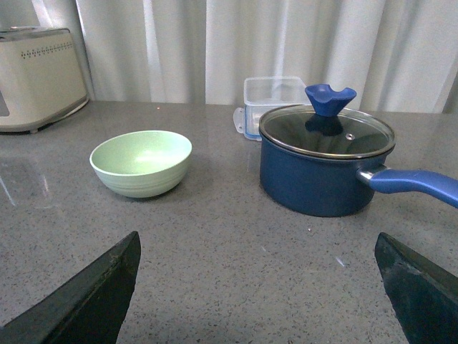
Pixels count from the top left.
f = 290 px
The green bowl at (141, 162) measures 0.121 m across.
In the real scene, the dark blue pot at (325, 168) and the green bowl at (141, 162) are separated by 0.275 m, point to point.
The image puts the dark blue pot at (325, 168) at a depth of 0.309 m.
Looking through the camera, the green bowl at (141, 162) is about 0.442 m away.
